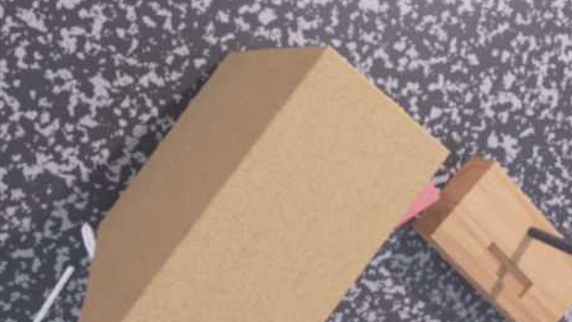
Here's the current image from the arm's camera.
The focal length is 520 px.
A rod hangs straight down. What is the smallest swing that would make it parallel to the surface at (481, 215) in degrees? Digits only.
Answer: 90
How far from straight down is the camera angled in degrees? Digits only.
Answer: 20
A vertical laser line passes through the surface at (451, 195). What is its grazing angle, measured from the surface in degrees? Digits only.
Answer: 0
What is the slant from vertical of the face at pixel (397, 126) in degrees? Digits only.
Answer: 90
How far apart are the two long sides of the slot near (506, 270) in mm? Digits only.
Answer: 18
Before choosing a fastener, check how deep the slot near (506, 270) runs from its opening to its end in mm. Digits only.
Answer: 5
